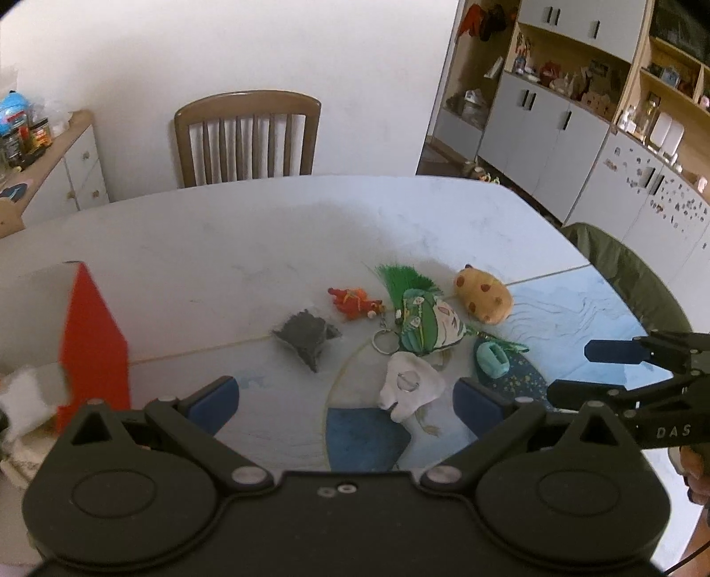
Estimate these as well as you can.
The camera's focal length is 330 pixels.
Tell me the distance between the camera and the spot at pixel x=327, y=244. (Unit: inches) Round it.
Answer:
16 inches
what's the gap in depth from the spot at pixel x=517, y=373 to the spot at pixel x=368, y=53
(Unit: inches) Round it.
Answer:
24 inches
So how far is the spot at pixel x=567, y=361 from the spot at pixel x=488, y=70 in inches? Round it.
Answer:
110 inches
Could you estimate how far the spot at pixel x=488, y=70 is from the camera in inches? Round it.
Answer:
81 inches
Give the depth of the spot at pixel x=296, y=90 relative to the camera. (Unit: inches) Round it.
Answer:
37 inches
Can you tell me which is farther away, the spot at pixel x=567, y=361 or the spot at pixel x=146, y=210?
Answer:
the spot at pixel x=146, y=210
